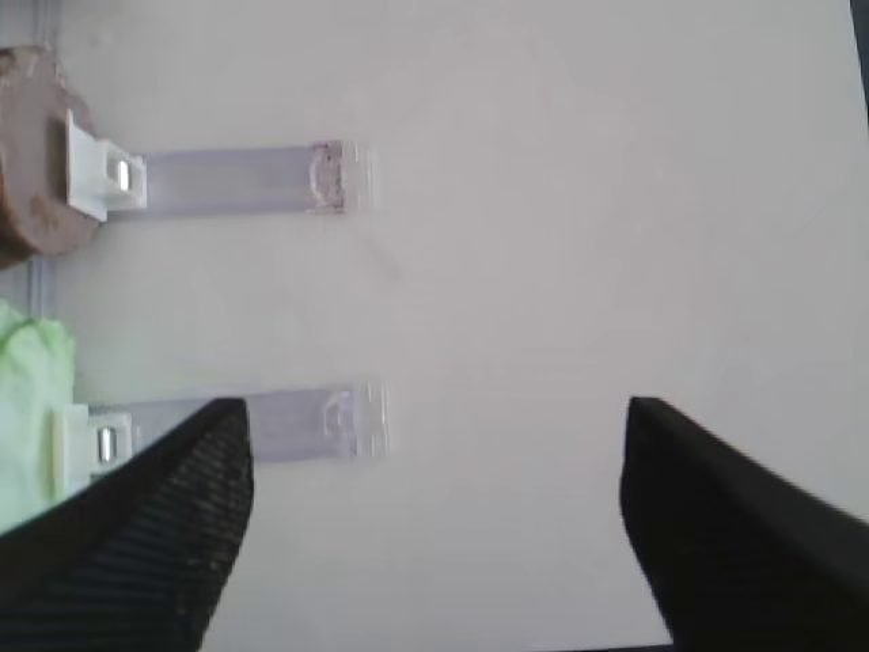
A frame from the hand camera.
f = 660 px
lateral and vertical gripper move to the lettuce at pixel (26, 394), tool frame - 16cm left and 6cm down.
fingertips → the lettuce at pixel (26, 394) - 21cm.
